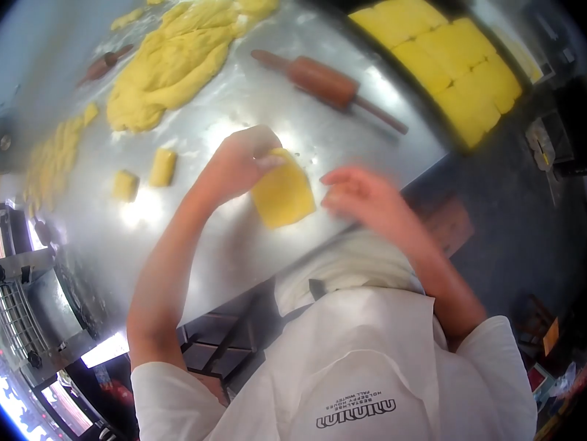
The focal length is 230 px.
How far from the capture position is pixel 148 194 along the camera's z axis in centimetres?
44.2

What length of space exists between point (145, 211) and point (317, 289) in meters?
0.420

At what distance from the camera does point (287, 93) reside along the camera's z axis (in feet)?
1.262

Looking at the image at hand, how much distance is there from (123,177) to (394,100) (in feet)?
2.105

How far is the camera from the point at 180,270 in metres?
0.282

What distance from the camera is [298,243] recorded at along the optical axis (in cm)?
40.7

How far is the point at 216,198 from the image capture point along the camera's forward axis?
0.267 m

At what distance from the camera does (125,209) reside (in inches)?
17.88

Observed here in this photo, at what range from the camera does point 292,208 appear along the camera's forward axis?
0.394 meters

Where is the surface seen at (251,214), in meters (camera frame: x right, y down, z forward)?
(-0.076, -0.012, 0.407)

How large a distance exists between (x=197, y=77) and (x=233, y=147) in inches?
10.27

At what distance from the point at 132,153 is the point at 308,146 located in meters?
0.423

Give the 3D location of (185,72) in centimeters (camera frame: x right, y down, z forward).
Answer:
(-22.2, -30.6, 35.6)

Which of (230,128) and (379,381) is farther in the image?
(230,128)

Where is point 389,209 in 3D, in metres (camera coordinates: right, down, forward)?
(0.120, -0.014, 0.264)

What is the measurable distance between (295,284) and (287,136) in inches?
11.91

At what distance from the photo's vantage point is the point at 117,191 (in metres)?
0.450

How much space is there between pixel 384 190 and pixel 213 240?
1.069 ft

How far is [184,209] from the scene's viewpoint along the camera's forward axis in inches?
10.14
